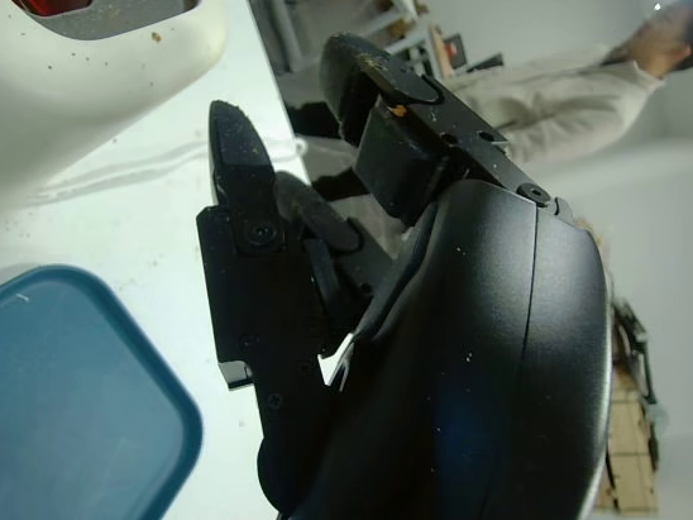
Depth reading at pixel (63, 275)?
22.0cm.
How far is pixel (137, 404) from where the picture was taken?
24.5cm.
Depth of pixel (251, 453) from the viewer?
33.2cm.
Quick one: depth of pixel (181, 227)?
31.9cm.
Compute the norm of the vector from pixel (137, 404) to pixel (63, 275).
9.5cm.
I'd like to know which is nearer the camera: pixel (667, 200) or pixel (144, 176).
Pixel (144, 176).
